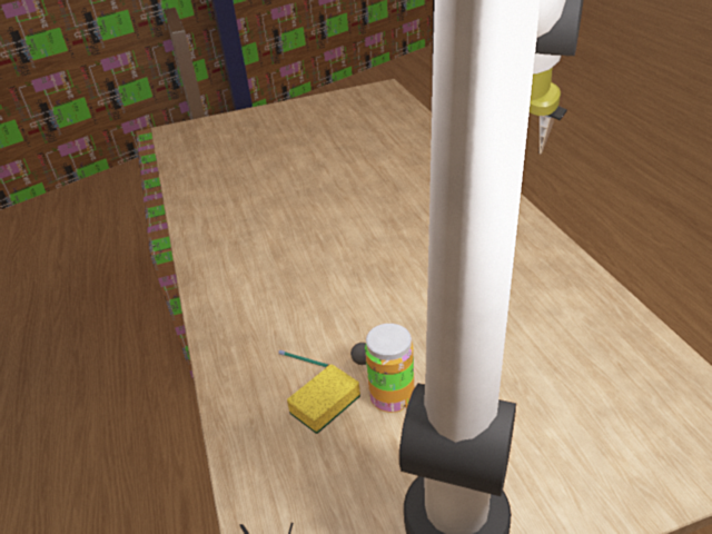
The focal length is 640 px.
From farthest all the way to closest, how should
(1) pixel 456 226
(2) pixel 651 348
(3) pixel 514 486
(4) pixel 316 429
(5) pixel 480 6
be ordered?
(2) pixel 651 348 > (4) pixel 316 429 > (3) pixel 514 486 > (1) pixel 456 226 > (5) pixel 480 6

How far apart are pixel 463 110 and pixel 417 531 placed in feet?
1.82

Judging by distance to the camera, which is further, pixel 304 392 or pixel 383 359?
pixel 304 392

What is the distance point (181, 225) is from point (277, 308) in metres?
0.42

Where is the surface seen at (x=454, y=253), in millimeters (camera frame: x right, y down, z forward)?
(91, -13, 587)

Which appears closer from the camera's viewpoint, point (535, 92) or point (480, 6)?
point (480, 6)

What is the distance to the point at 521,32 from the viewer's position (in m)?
0.49

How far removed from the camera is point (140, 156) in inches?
86.54

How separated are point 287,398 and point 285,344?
16.7 centimetres

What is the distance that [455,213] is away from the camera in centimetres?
56.7

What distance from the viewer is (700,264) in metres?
2.32

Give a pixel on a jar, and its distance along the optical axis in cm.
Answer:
(389, 367), 94.9 cm

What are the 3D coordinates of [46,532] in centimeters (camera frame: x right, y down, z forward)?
(-81.2, 69.5, 166.5)

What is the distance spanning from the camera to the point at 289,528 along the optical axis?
0.87 m

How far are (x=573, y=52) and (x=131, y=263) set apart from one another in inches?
86.23

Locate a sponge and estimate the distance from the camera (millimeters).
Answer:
(324, 398), 1006 millimeters

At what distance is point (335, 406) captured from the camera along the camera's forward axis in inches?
39.46

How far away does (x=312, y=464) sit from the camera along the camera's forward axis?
3.123 ft

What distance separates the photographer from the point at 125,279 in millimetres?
2526
